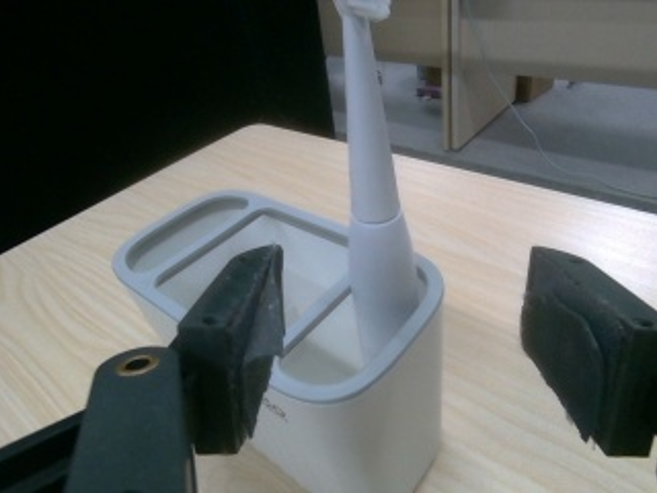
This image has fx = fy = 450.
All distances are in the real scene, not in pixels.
Operator: I want to know how far pixel (308, 194) is from pixel (469, 378). Answer in a sentence.
Robot: In the real scene, pixel (308, 194) and pixel (469, 378) are separated by 26 cm, point to point.
Operator: I want to know how far pixel (83, 181) is from pixel (306, 175). Answer in a sentence.
Robot: In the real scene, pixel (83, 181) and pixel (306, 175) are separated by 61 cm, point to point.
Operator: I want to know how far pixel (130, 446) is from pixel (401, 89). Answer in a sentence.
Robot: In the real scene, pixel (130, 446) and pixel (401, 89) are separated by 251 cm, point to point.
Operator: Pixel (306, 175) — depth? Answer in a sentence.
Robot: Along the camera's viewing axis, pixel (306, 175) is 48 cm out.
